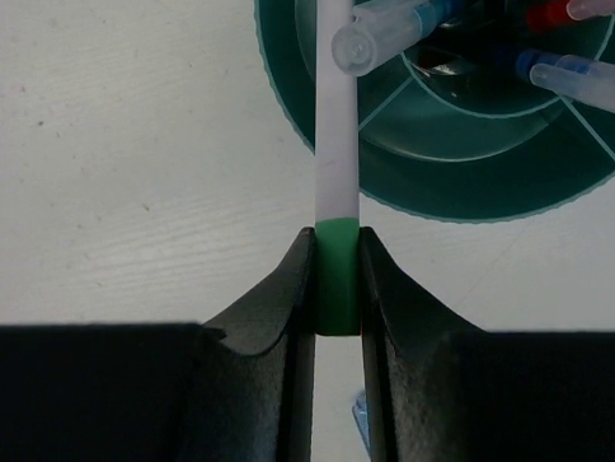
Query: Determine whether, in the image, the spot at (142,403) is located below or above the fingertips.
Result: below
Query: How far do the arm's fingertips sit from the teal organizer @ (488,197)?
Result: 0.076 m
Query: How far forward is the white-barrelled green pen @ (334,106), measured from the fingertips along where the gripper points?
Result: 0.024 m
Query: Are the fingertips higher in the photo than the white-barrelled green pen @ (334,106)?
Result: no
